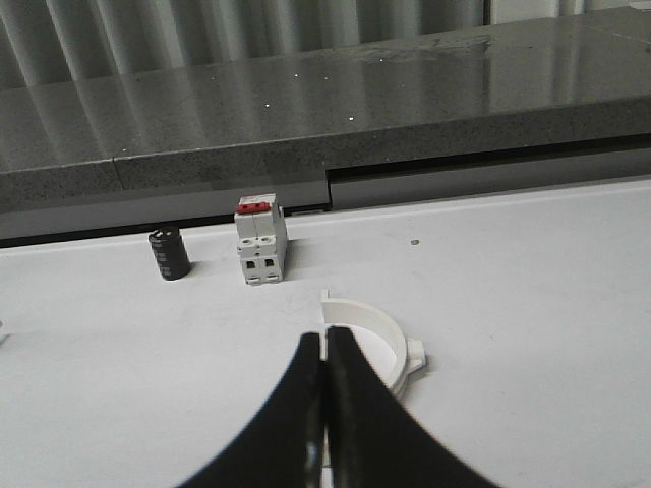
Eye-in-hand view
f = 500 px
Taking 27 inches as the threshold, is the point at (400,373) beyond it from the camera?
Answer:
No
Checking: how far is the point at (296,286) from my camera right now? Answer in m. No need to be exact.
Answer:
0.46 metres
